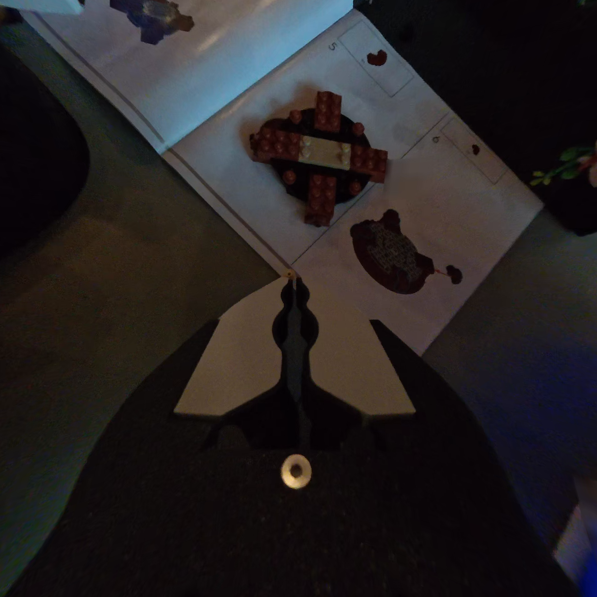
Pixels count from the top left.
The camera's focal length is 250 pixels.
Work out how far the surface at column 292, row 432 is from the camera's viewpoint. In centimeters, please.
about 14.0 cm
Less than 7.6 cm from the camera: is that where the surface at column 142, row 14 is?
no
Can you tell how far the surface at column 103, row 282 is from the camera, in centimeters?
about 13.7 cm
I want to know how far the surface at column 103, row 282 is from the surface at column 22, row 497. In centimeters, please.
about 10.8 cm
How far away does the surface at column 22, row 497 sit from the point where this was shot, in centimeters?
about 12.0 cm
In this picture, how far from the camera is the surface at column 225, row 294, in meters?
about 0.145 m
